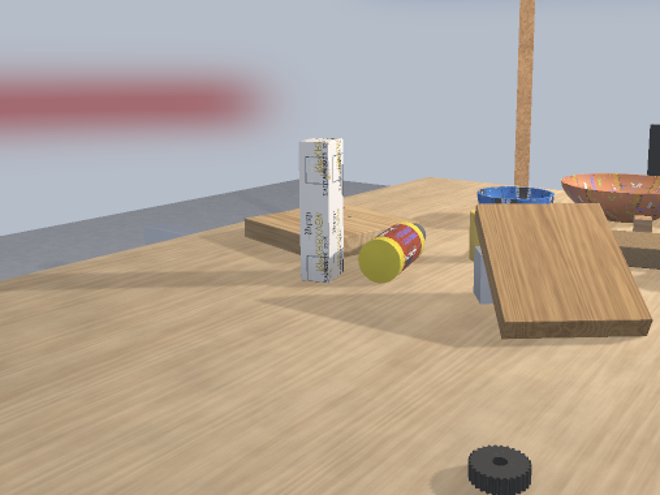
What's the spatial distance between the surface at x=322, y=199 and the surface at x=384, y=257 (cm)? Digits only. 9.6
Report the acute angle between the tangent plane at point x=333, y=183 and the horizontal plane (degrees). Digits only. 90
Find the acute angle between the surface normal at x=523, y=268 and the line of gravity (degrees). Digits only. 28
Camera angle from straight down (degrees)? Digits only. 76
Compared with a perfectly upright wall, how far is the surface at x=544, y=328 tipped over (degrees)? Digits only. 27
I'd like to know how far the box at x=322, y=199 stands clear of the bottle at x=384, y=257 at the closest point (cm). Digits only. 2.8
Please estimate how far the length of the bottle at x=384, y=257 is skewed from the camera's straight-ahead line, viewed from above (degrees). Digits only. 24
